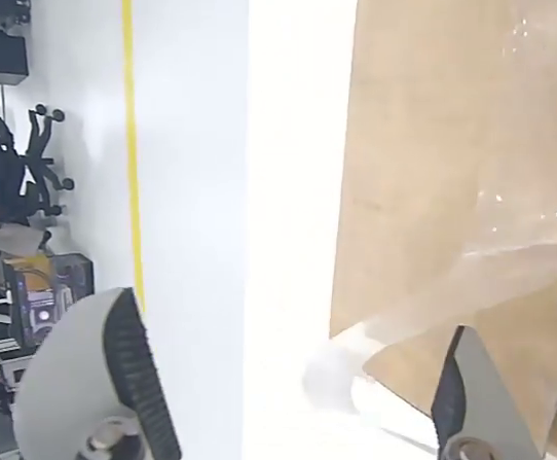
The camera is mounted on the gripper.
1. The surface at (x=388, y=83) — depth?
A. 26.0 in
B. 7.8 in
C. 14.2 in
B. 7.8 in
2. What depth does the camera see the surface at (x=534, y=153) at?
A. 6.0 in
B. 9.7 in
A. 6.0 in
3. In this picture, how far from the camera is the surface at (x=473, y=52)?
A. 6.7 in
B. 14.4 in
A. 6.7 in
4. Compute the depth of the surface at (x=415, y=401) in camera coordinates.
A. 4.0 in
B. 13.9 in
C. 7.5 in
C. 7.5 in
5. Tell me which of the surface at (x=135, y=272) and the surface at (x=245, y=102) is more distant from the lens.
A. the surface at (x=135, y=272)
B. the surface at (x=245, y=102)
A. the surface at (x=135, y=272)
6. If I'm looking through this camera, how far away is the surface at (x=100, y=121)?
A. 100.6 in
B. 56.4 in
A. 100.6 in
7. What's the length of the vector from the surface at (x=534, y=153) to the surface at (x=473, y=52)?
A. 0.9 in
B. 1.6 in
B. 1.6 in
